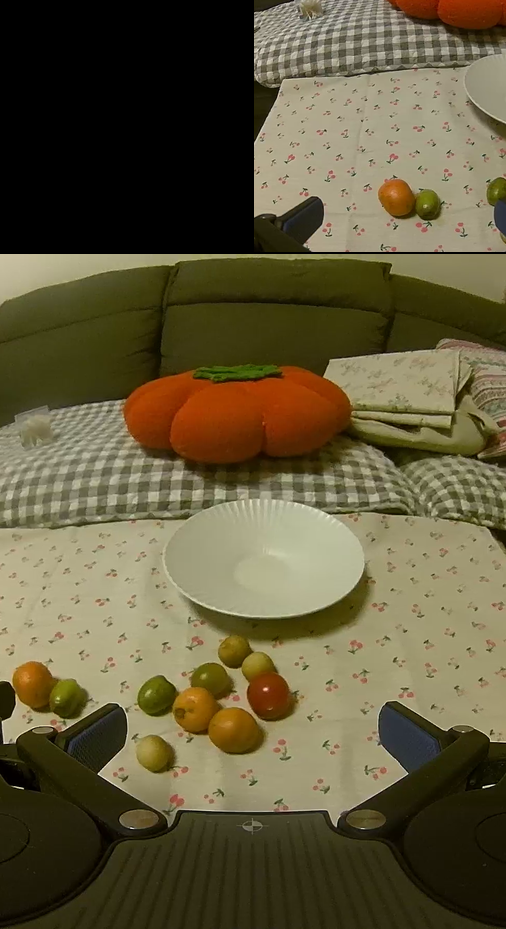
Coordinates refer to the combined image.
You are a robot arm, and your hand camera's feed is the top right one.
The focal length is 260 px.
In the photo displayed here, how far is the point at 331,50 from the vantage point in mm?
511

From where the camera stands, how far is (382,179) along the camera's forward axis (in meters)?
0.33

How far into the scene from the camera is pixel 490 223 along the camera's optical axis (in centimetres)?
26.0

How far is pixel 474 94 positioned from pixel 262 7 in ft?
3.17

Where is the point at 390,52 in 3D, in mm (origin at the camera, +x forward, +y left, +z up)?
(497, -20, 144)

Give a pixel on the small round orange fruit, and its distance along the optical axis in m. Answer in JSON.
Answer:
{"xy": [395, 197], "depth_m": 0.271}

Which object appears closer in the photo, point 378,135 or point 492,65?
point 378,135

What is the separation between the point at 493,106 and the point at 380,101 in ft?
0.61

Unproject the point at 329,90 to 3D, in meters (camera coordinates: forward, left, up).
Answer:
(0.494, 0.097, 0.068)

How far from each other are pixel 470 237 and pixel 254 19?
94.3 centimetres

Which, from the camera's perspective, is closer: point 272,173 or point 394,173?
point 394,173

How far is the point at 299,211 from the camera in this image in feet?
0.39

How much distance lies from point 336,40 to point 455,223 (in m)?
0.42

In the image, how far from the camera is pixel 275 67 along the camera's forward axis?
0.52m

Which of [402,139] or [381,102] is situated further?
[381,102]

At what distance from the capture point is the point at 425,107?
417mm

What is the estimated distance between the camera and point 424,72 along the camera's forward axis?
0.49 metres

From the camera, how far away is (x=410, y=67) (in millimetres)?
493
